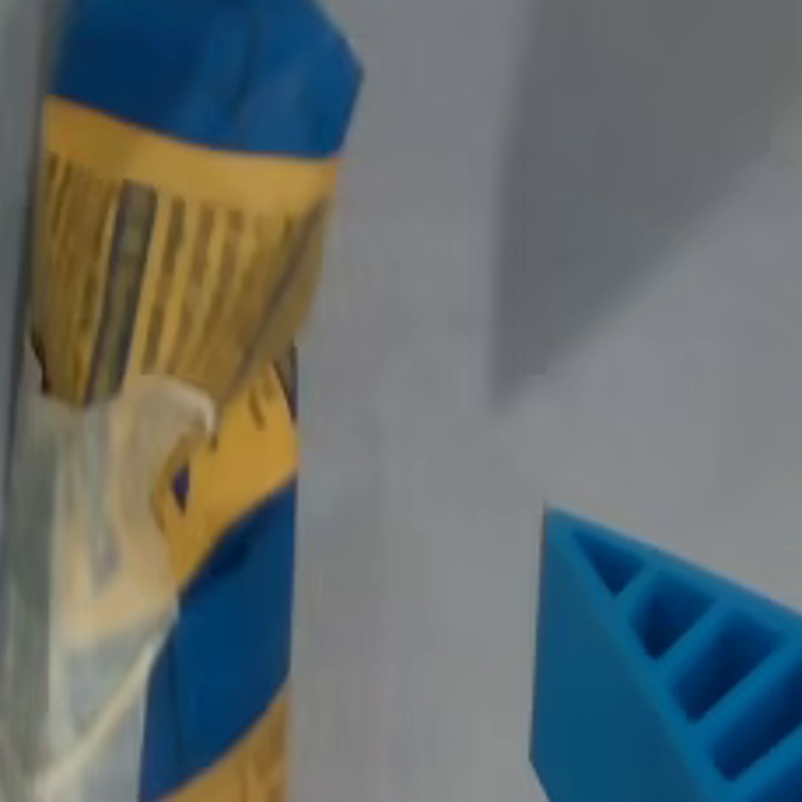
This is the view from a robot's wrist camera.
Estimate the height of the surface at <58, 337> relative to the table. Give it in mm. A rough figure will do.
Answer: 31
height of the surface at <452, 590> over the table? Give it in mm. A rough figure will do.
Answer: 0
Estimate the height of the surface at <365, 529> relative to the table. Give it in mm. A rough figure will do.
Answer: 0
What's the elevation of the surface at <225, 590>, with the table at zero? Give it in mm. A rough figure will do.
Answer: 25
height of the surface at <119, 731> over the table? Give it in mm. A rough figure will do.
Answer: 37
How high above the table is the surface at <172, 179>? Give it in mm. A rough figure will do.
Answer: 35
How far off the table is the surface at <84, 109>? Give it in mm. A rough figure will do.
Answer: 26
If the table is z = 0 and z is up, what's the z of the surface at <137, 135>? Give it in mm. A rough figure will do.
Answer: 32
